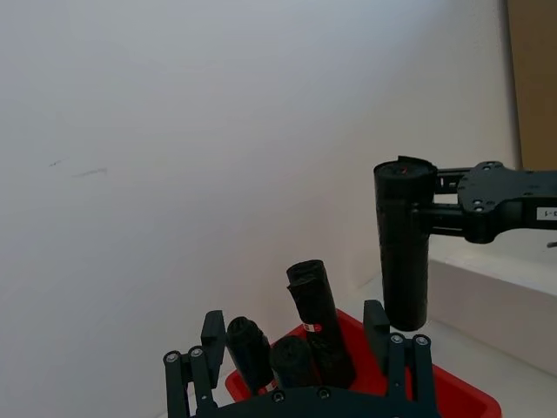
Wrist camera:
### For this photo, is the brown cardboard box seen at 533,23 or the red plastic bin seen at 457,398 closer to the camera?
red plastic bin

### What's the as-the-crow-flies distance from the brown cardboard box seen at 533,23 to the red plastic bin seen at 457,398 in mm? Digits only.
744

